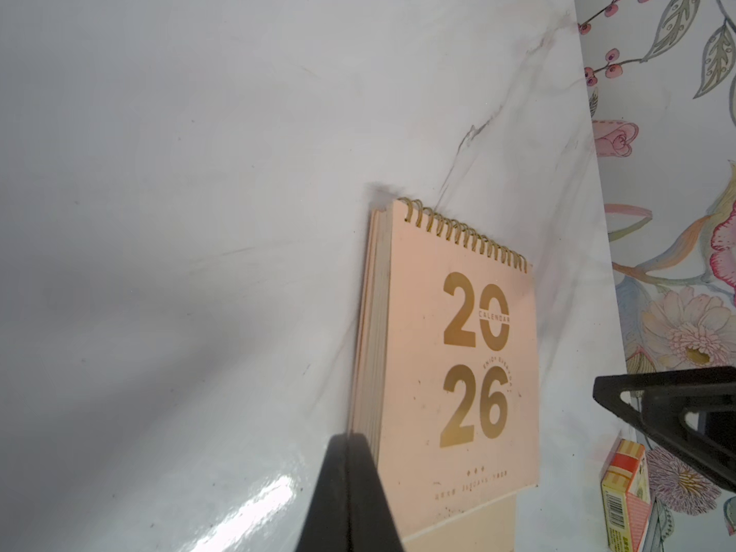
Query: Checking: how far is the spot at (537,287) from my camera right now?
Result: Approximately 29.3 centimetres.
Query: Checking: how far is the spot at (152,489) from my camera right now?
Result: Approximately 10.0 centimetres.
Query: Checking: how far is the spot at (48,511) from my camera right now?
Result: Approximately 8.4 centimetres.
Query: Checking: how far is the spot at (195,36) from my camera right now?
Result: Approximately 11.2 centimetres.
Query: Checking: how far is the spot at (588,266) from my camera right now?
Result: Approximately 39.0 centimetres.
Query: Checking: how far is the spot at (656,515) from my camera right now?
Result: Approximately 54.4 centimetres.
